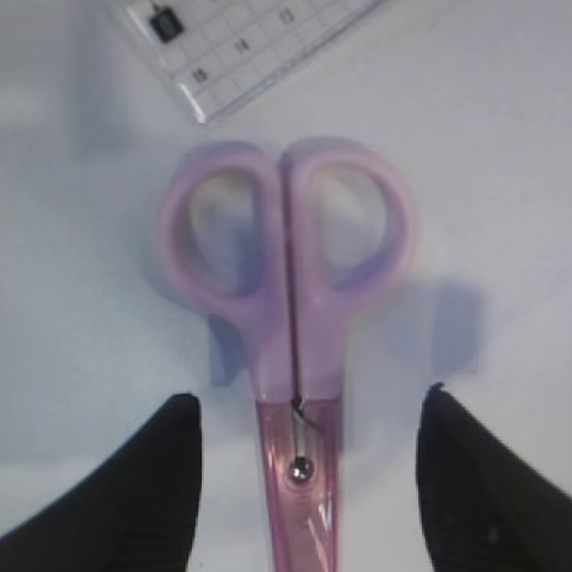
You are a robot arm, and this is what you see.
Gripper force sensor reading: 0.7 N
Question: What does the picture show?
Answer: It shows a close view from above of pinkish-purple scissors lying on a pale surface between two dark gripper fingers, with the end of a clear ruler near the top.

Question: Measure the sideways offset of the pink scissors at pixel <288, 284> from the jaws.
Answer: left: 0.005 m

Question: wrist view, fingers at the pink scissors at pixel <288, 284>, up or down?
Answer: up

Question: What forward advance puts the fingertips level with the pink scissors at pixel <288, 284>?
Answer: 0.017 m

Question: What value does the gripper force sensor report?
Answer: The gripper force sensor reports 0.7 N.

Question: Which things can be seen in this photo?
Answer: A pair of scissors, part of a clear ruler and two dark gripper fingers are in view on a pale surface.

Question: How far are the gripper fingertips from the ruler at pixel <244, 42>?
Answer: 0.077 m

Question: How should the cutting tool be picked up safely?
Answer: Keep it closed and grip it gently around the handles, keeping clear of the blade end.

